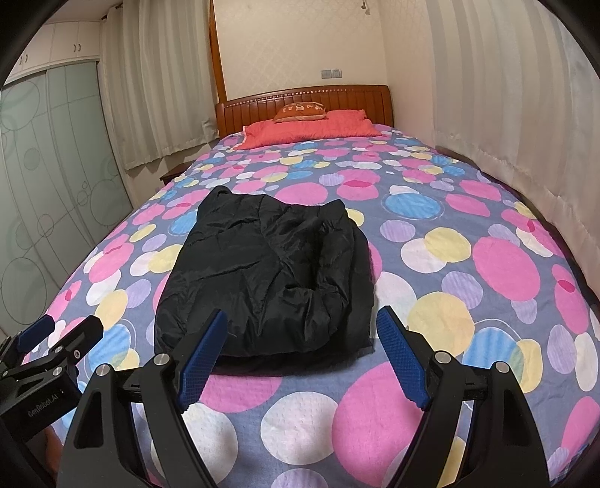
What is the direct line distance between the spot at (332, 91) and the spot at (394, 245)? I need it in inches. 65.6 in.
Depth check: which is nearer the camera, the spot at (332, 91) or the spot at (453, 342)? The spot at (453, 342).
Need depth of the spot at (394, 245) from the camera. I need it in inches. 15.9 in.
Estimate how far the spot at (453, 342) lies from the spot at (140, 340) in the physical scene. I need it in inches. 18.0 in.
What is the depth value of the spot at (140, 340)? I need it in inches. 10.9 in.
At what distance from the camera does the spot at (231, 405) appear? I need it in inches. 8.0 in.
